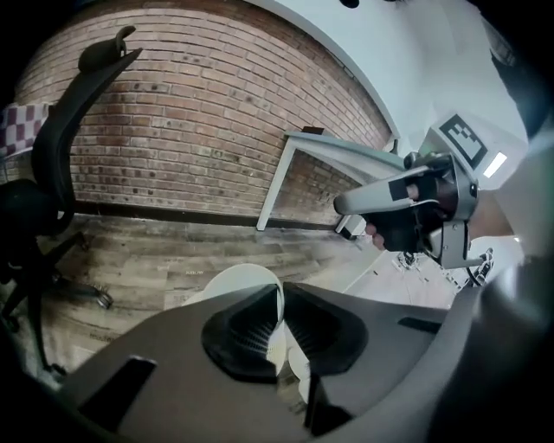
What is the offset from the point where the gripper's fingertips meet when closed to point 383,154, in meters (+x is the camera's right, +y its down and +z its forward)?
(0.280, -0.236, 0.171)

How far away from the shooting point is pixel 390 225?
124 millimetres

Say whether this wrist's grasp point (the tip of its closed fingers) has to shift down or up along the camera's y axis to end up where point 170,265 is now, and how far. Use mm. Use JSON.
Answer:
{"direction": "down", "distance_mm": 168}

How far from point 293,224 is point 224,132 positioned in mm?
931

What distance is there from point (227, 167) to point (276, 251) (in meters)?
0.65

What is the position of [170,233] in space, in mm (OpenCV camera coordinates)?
(-659, 78, 660)

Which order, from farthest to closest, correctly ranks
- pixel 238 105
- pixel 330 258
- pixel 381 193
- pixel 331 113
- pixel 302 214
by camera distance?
pixel 302 214, pixel 330 258, pixel 331 113, pixel 238 105, pixel 381 193

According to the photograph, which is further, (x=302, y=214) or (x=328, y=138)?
(x=302, y=214)

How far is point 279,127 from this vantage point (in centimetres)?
70.2

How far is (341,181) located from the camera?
1.19 meters

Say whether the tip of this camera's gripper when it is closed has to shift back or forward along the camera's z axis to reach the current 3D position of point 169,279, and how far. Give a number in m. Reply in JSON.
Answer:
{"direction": "forward", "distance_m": 0.351}

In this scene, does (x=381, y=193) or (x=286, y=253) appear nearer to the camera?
(x=381, y=193)

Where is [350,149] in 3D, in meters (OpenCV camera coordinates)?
(0.241, -0.240, 0.376)

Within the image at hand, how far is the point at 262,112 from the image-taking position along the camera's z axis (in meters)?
0.62

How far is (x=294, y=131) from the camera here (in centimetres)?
74.8

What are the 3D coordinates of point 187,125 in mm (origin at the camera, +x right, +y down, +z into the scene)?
(-465, -488, 498)

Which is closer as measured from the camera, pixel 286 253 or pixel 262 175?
pixel 262 175

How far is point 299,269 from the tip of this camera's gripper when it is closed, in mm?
811

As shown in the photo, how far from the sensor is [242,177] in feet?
2.63

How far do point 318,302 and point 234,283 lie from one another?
8.4 centimetres

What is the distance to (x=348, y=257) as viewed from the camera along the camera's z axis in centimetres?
122.6

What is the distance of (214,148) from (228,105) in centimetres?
24.7

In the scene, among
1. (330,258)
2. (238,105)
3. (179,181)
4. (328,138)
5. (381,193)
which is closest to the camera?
(381,193)

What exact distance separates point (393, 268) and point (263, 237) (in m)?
1.82

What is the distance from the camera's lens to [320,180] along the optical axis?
3.545 ft

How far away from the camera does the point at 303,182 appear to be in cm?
101.9

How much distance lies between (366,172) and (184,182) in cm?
88.6
